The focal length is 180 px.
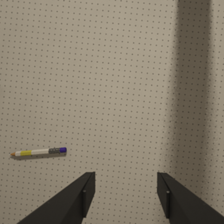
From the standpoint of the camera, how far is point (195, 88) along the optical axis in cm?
30.1

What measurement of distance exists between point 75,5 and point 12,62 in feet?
0.49

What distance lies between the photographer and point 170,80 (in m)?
0.30

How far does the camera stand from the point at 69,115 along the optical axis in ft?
1.06

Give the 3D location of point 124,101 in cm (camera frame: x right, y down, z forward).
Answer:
(2.2, -1.9, 31.3)

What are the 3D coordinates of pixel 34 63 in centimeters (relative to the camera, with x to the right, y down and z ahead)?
(-13.7, -8.7, 32.7)

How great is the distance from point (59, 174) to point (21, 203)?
87 mm

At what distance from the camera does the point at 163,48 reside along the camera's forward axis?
11.99 inches

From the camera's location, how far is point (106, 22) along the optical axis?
313 mm

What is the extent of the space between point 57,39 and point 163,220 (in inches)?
14.76

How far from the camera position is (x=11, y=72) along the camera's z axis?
33.1 centimetres

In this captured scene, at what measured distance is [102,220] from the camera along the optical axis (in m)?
0.32

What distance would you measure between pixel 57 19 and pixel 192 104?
0.28 m

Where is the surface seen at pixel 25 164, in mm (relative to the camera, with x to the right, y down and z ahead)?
(-155, 96, 333)

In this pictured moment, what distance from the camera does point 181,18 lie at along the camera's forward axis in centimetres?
30.0

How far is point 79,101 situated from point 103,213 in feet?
0.68

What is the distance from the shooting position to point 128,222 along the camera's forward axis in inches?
12.53
